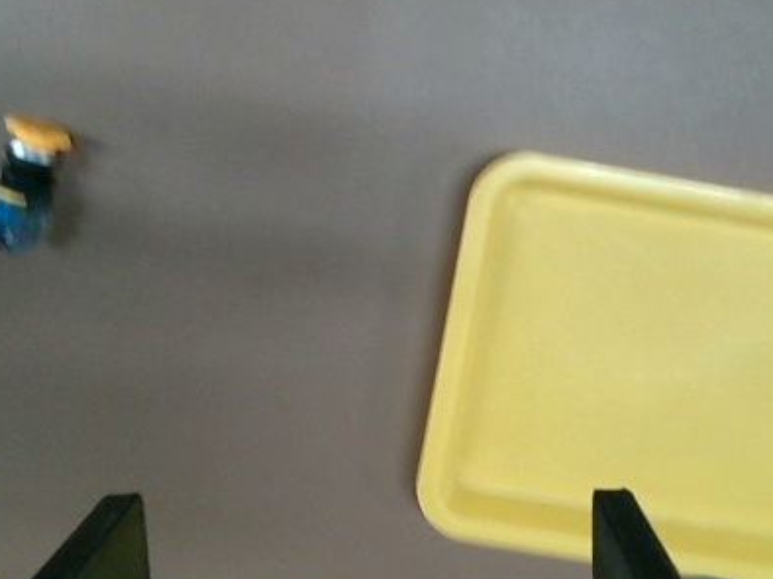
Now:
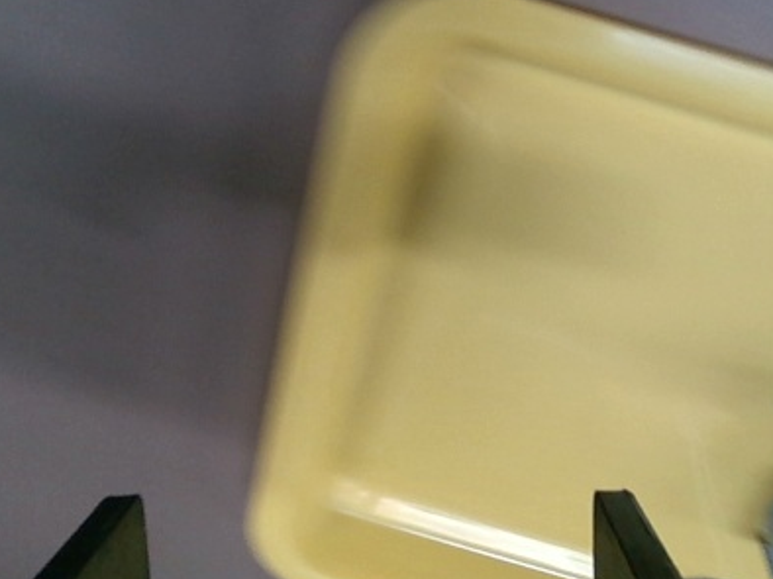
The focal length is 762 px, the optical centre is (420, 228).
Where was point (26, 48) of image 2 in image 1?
[288, 211]
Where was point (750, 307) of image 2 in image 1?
[687, 306]
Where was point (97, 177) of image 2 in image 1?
[322, 280]
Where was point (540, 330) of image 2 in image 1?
[578, 337]
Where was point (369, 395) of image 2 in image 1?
[483, 396]
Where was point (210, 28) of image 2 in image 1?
[392, 190]
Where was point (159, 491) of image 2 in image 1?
[346, 493]
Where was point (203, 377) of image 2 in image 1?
[379, 401]
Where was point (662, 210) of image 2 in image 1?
[632, 259]
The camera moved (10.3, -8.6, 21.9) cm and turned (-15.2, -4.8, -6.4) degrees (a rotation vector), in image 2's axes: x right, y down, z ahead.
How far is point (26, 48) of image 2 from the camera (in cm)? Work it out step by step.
Match in image 1: (288, 211)
Lens distortion: small
Corrected for the turn = (288, 211) rotated by (15.2, 4.8, 6.4) degrees = (363, -8)
Parallax in x = 363 - 26 = 337 px
Pixels from centre = 363 - 420 = -57 px
Depth = (focal length × move right - pixels from centre × move ahead) / parallax = (762 × 10.3 - (-57) × 21.9) / 337 = (7848.6 - (-1248.3)) / 337 = 9096.9 / 337 = 27.0 cm
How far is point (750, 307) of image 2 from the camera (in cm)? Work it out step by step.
Match in image 1: (687, 306)
Lens distortion: small
Corrected for the turn = (687, 306) rotated by (15.2, 4.8, 6.4) degrees = (763, 136)
Parallax in y = 136 - 307 = -171 px
Pixels from centre = 136 - 228 = -92 px
Depth = (focal length × move down - pixels from centre × move ahead) / parallax = (762 × (-8.6) - (-92) × 21.9) / (-171) = (-6553.2 - (-2014.8)) / (-171) = -4538.4 / (-171) = 26.5 cm
